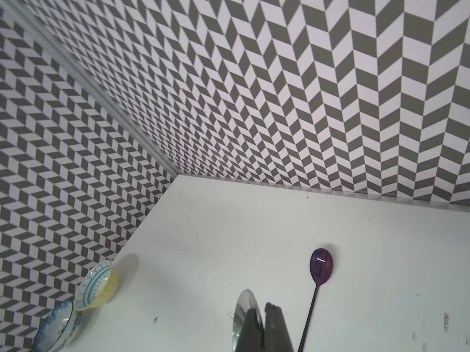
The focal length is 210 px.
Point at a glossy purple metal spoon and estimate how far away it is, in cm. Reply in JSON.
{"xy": [321, 260], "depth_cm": 30.8}
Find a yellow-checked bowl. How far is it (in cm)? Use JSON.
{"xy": [90, 291], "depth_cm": 59.4}
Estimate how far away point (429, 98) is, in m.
0.24
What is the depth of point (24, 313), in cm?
57.1
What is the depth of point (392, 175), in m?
0.34
